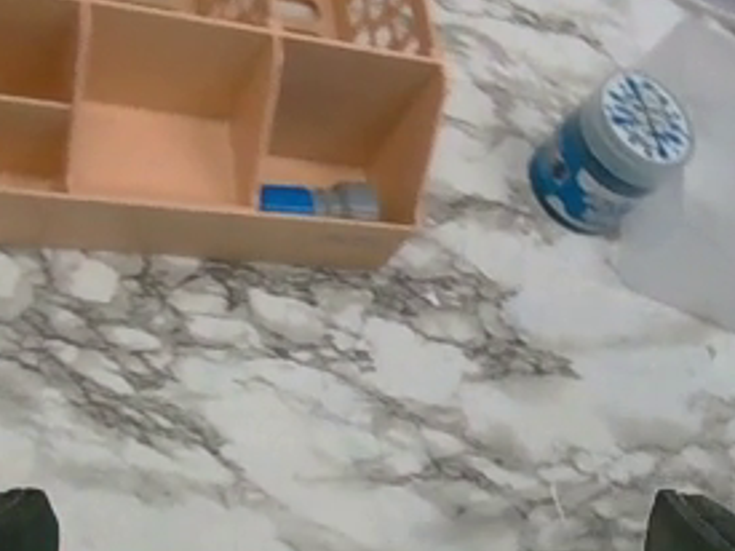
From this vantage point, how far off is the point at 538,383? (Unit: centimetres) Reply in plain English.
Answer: The camera is separated from the point at 538,383 by 54.5 cm.
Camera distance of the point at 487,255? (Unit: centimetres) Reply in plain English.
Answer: The point at 487,255 sits 57.3 cm from the camera.
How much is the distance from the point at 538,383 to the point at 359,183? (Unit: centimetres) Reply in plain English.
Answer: The point at 538,383 and the point at 359,183 sit about 14.1 cm from each other.
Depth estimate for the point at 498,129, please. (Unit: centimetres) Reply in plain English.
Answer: The point at 498,129 has a depth from the camera of 62.2 cm.
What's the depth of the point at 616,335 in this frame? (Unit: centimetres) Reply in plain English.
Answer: The point at 616,335 has a depth from the camera of 58.5 cm.
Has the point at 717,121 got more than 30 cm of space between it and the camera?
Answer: yes
